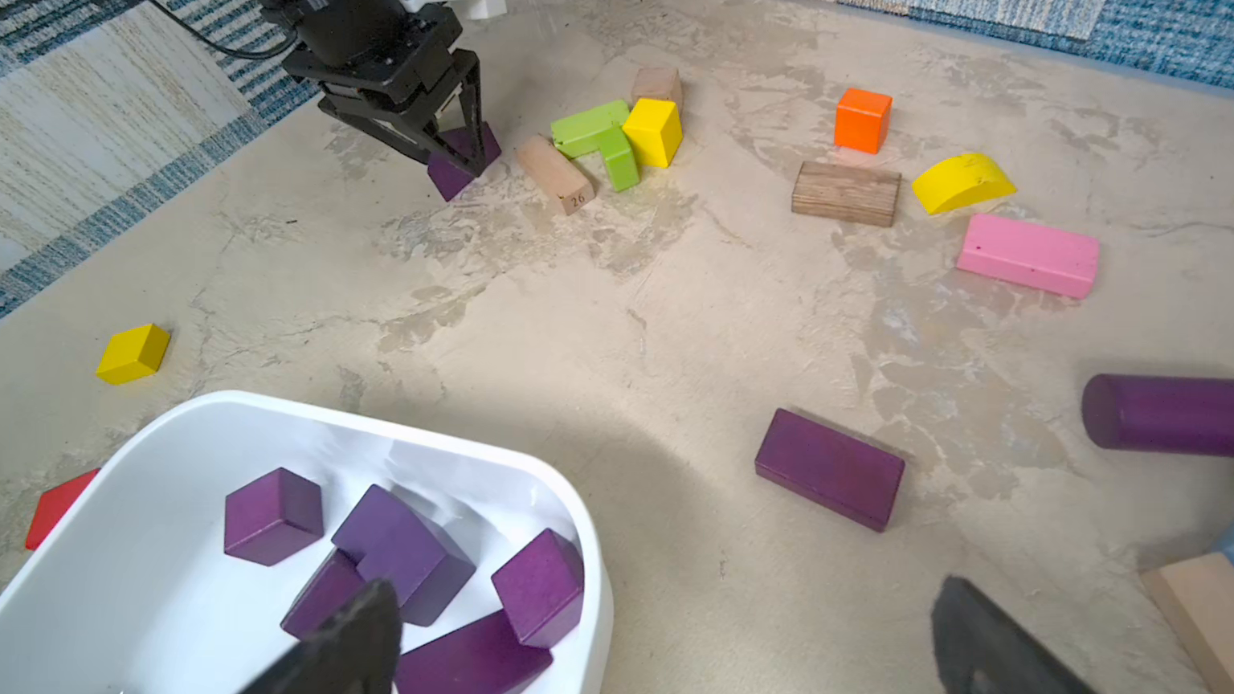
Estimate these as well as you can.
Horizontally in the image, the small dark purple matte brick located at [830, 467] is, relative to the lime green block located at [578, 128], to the right.
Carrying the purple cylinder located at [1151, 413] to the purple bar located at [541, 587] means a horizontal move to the left in the frame.
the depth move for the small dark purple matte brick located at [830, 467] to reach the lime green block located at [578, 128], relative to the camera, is farther
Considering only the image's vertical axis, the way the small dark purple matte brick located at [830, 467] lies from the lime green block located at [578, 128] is down.
